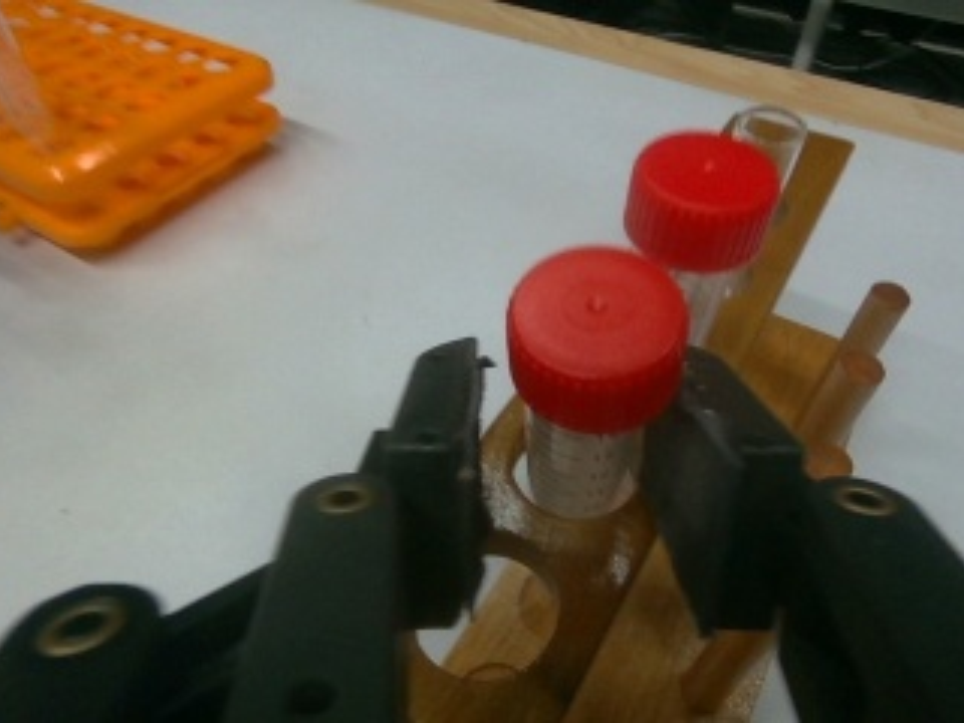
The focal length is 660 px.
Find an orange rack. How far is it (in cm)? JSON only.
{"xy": [161, 112], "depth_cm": 28.2}
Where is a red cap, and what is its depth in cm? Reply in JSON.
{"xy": [594, 302], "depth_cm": 6.2}
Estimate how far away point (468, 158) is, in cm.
33.9
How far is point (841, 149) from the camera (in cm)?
18.1
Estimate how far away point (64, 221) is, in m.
0.270
